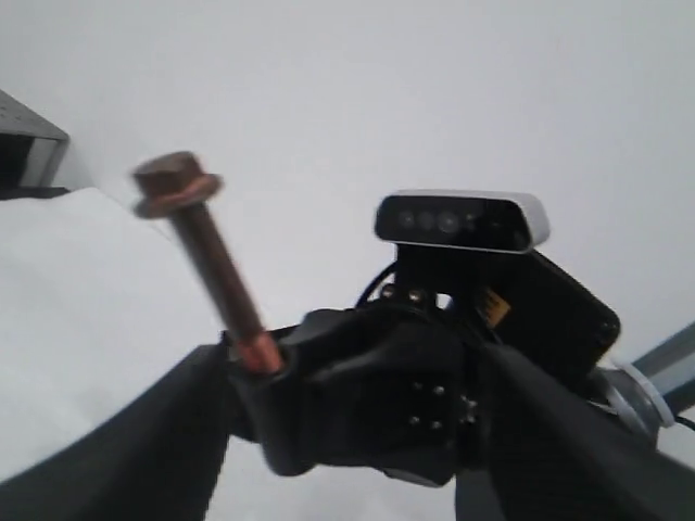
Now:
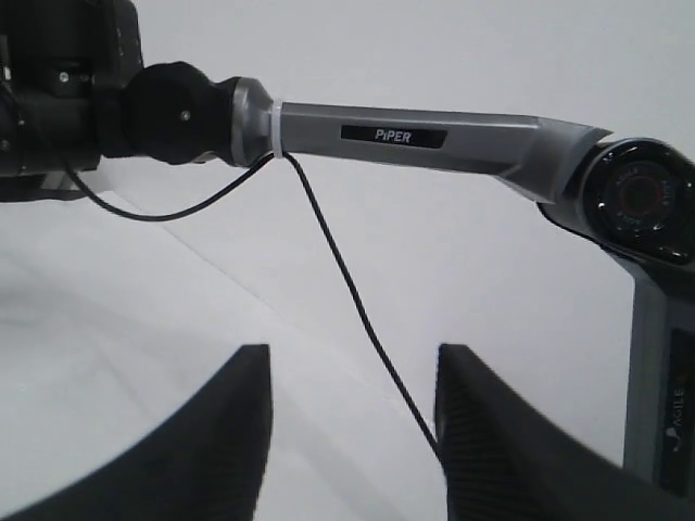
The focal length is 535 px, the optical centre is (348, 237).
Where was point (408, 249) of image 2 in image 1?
hidden
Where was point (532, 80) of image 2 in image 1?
[531, 63]
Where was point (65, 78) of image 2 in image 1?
moved
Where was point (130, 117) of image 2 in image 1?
moved
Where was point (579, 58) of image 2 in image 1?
[580, 37]
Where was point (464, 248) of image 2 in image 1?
hidden
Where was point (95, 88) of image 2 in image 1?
moved
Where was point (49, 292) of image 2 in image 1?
[23, 299]
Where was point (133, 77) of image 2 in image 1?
moved
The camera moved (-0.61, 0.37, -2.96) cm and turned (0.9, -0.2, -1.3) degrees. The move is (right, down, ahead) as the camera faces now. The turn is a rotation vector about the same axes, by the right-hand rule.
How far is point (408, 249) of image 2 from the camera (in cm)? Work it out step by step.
Match in image 1: hidden, so can't triangulate
Estimated depth ≈ 70.7 cm
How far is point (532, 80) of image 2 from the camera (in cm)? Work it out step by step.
Match in image 1: (531, 63)
Lens distortion: small
Without the rotation = (531, 63) rotated by (-0.9, 0.2, 1.3) degrees = (536, 76)
Disparity in x = 536 − 532 = 4 px, too small to triangulate
Estimated depth ≈ 64.3 cm
